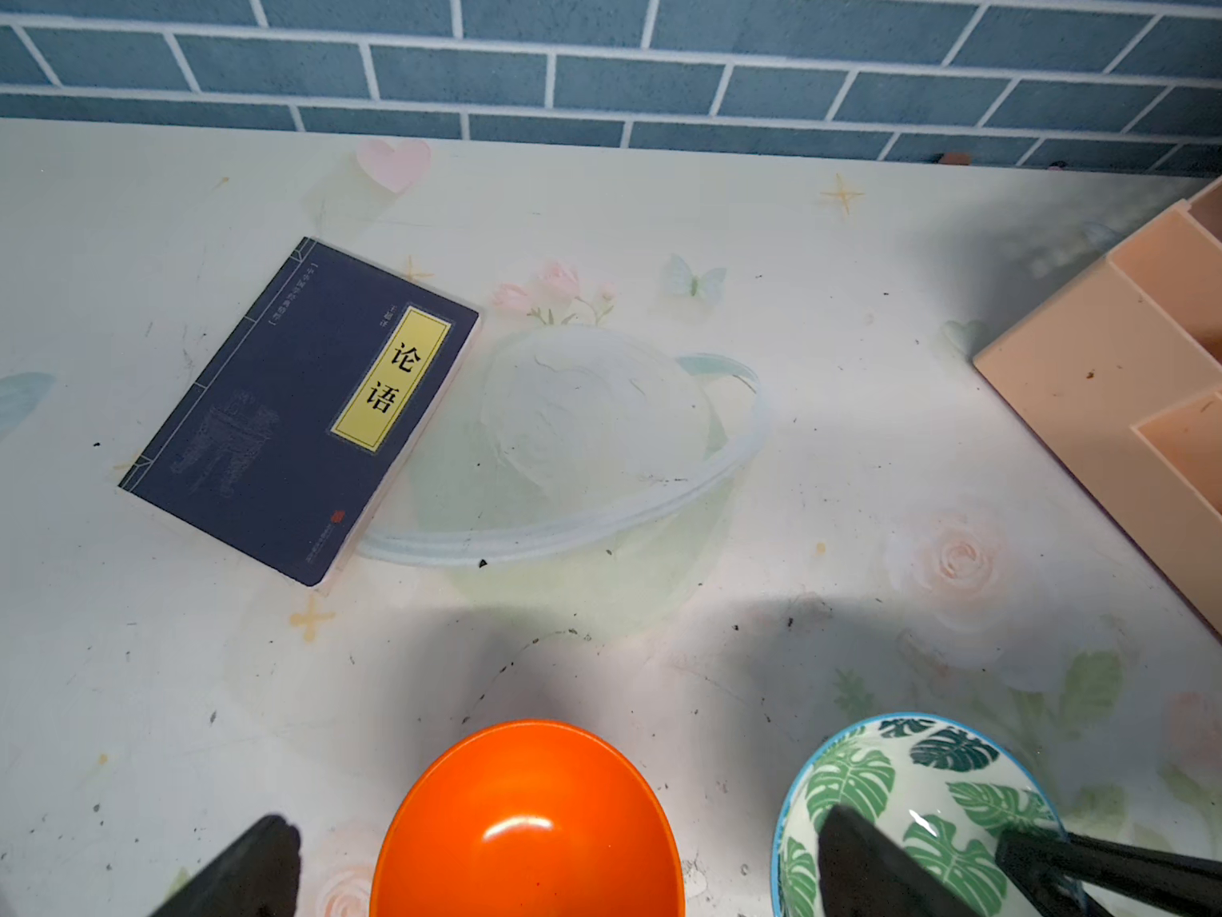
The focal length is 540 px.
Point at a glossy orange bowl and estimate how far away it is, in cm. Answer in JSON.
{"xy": [527, 864], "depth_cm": 24.7}
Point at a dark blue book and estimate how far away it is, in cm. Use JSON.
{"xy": [281, 441], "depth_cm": 30.4}
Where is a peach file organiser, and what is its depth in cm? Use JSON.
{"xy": [1172, 371], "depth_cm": 27.5}
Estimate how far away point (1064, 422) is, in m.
0.330
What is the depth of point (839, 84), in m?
0.390
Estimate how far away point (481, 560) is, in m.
0.300
